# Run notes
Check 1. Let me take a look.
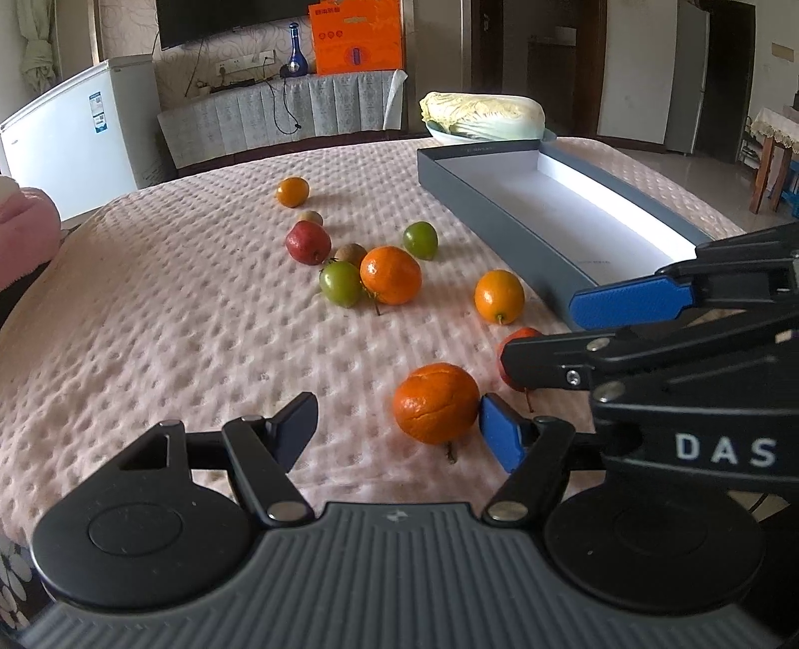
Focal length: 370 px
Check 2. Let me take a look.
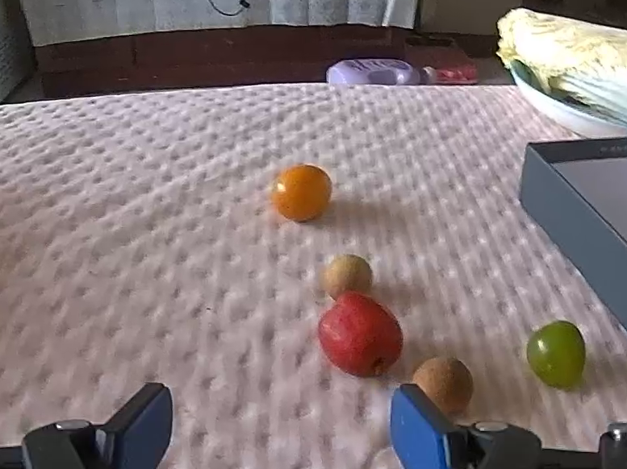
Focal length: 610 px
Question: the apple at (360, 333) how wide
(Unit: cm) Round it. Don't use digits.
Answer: four centimetres

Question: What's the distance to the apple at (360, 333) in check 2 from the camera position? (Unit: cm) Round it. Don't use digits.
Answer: twenty-four centimetres

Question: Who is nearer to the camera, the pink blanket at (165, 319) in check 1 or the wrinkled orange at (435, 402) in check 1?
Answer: the wrinkled orange

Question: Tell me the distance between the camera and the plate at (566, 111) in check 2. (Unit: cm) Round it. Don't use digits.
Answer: forty-two centimetres

